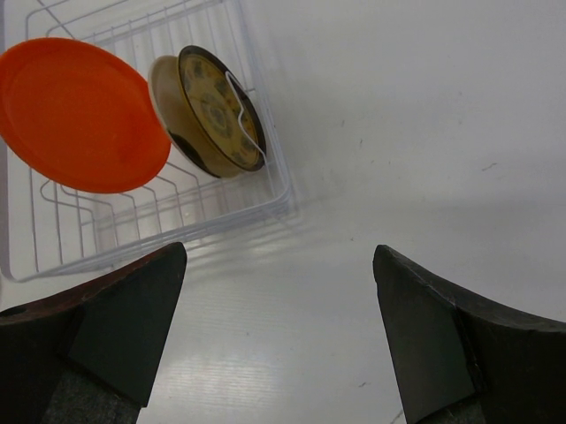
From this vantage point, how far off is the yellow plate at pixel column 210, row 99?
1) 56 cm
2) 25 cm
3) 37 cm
3)
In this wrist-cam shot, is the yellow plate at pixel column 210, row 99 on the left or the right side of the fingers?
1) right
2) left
2)
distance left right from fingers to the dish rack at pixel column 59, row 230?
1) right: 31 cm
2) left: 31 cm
2)
